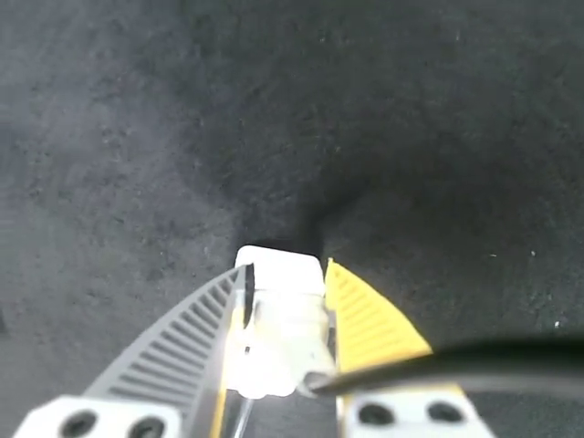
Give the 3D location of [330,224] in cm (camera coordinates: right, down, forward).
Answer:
(1.6, 0.3, 13.2)

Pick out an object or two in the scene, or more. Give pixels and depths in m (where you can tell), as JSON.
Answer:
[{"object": "white plug", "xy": [284, 319], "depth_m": 0.114}, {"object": "cord", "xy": [456, 366]}]

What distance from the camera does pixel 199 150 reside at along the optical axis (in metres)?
0.121

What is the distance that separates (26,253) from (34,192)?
23 mm

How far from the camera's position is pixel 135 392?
0.261 ft

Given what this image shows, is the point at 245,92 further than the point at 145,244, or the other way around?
the point at 145,244

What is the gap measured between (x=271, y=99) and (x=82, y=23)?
51 millimetres

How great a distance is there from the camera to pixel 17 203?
12.8 centimetres

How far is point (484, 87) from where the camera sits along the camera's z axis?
4.42 inches

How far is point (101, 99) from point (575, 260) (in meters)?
0.155

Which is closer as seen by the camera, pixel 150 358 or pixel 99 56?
pixel 150 358

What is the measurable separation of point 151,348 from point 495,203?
106 mm

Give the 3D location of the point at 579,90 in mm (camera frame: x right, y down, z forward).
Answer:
(81, -33, 112)

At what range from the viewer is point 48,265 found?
139mm

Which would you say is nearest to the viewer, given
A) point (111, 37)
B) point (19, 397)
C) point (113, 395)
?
point (113, 395)

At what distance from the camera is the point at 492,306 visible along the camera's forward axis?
0.146 meters

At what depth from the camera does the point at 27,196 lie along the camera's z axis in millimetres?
127

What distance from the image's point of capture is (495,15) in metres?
0.104
